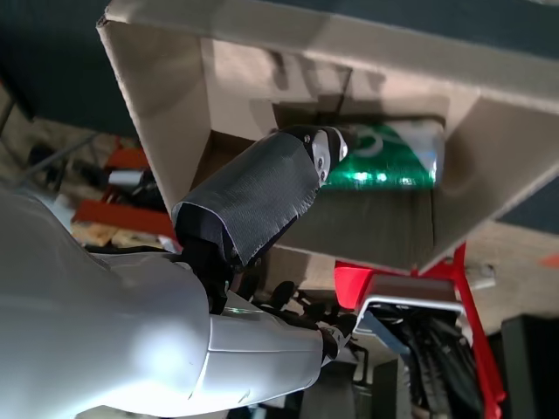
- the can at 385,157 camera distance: 9.7 inches
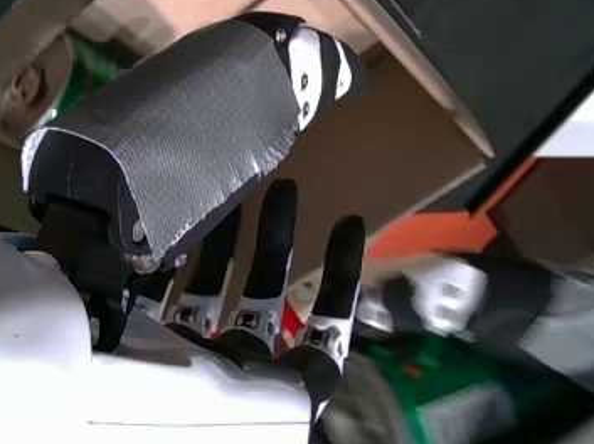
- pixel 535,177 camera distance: 87.2 inches
